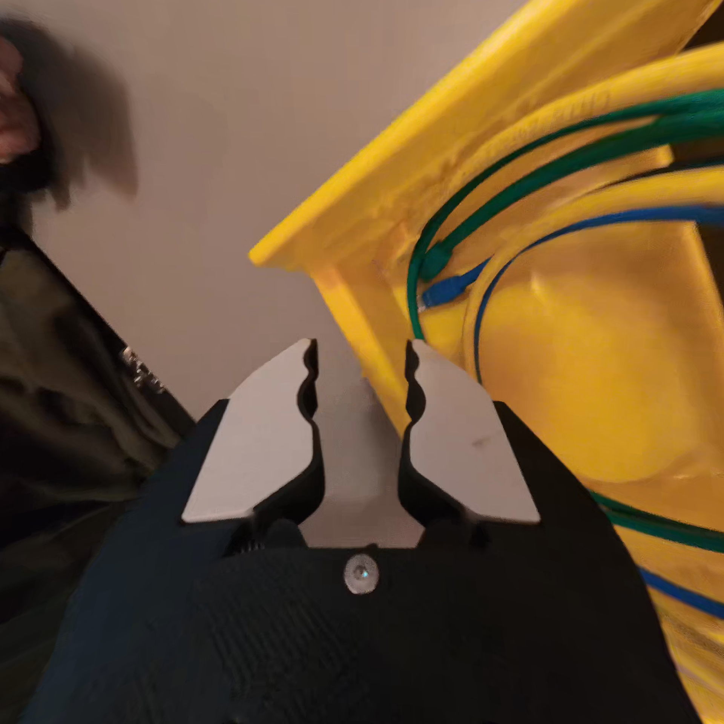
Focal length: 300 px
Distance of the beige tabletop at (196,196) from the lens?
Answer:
9.0 inches
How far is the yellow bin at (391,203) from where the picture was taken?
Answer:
4.4 inches
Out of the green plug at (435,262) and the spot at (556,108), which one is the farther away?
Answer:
the green plug at (435,262)
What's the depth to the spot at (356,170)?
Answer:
3.3 inches
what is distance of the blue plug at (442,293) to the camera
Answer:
6.5 inches
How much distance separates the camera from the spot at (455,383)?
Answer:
3.9 inches
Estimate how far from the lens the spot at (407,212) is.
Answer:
5.1 inches
